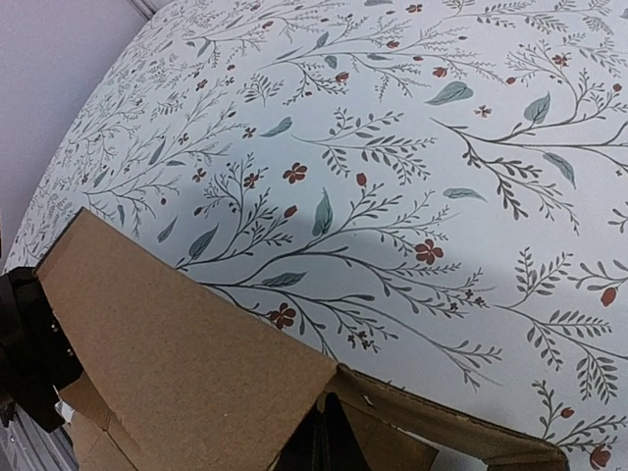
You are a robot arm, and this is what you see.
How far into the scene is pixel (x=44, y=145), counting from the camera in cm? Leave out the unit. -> 50.0
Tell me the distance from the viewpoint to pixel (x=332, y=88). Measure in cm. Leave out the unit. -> 24.7
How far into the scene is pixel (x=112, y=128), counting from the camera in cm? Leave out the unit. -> 39.6
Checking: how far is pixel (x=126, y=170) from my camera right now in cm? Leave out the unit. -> 32.7
